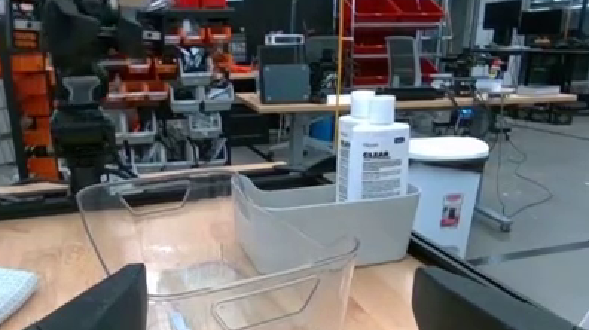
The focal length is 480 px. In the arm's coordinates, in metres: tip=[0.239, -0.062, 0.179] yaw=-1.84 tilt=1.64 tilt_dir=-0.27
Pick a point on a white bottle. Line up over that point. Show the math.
White bottle: pixel (374, 179)
Spot straight below the gripper: below the image
Error right in the image ≈ 0.131 m
Error up in the image ≈ 0.415 m
Image right, in the arm's axes = (cos(yaw), sin(yaw)) = (cos(-1.84), sin(-1.84)) = (-0.266, -0.964)
Image up, in the arm's axes = (-sin(yaw), cos(yaw)) = (0.964, -0.266)
Move = error right × image right + error up × image up = 0.131 × (-0.266, -0.964) + 0.415 × (0.964, -0.266) = (0.365, -0.237) m
New position = tip + move = (0.239, -0.062) + (0.365, -0.237) = (0.604, -0.299) m
Length of the move = √(0.365² + (-0.237)²) = 0.435 m
Lined up to begin with (within 0.02 m)? 0.435 ≥ 0.02, so no
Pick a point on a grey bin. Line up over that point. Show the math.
Grey bin: pixel (377, 220)
Spot straight below the gripper: below the image
Error right in the image ≈ 0.135 m
Error up in the image ≈ 0.405 m
Image right, in the arm's axes = (cos(yaw), sin(yaw)) = (cos(-1.84), sin(-1.84)) = (-0.266, -0.964)
Image up, in the arm's axes = (-sin(yaw), cos(yaw)) = (0.964, -0.266)
Move = error right × image right + error up × image up = 0.135 × (-0.266, -0.964) + 0.405 × (0.964, -0.266) = (0.355, -0.238) m
New position = tip + move = (0.239, -0.062) + (0.355, -0.238) = (0.594, -0.300) m
Length of the move = √(0.355² + (-0.238)²) = 0.427 m
Lined up to begin with (within 0.02 m)? 0.427 ≥ 0.02, so no
